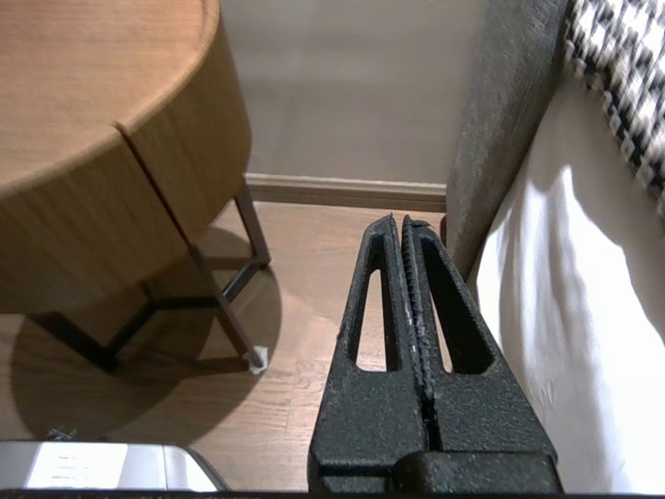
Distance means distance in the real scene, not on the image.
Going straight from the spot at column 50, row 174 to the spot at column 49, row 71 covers 0.138 metres.
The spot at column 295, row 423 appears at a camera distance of 0.763 metres.
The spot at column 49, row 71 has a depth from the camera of 0.404 metres.
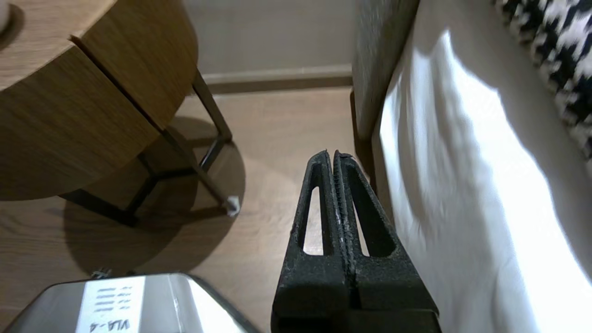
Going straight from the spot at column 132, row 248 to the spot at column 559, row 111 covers 0.872 metres.
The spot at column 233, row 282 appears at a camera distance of 0.709 metres.
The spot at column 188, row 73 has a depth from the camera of 0.413 metres.
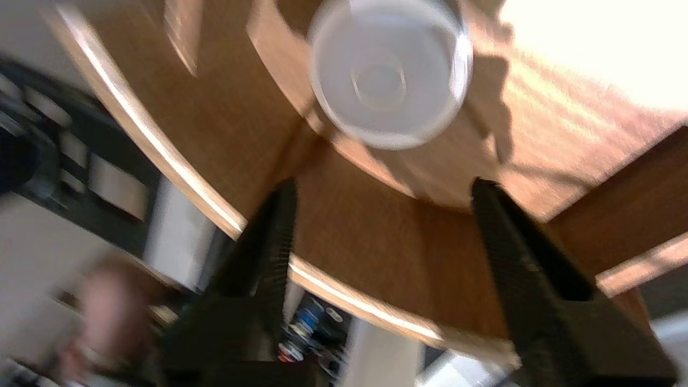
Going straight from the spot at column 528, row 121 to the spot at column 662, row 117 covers 0.067 metres.
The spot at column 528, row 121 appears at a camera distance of 0.216 metres.
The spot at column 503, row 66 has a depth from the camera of 0.202 metres.
